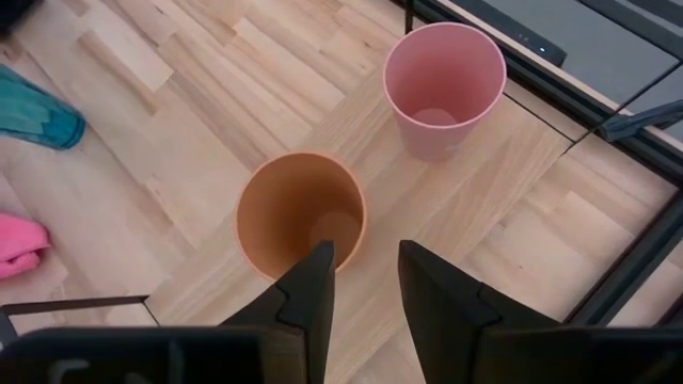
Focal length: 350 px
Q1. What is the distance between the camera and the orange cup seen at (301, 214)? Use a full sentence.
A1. The photo places the orange cup seen at (301, 214) at a depth of 0.306 m.

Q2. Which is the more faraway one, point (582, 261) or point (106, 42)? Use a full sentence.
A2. In terms of distance to the camera, between point (582, 261) and point (106, 42) the larger belongs to point (106, 42).

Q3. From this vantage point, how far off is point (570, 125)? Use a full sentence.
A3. Point (570, 125) has a depth from the camera of 0.359 m.

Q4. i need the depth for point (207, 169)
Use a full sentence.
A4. The photo places point (207, 169) at a depth of 0.425 m.

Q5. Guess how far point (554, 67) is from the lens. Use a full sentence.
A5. The distance between the camera and point (554, 67) comes out to 0.369 m.

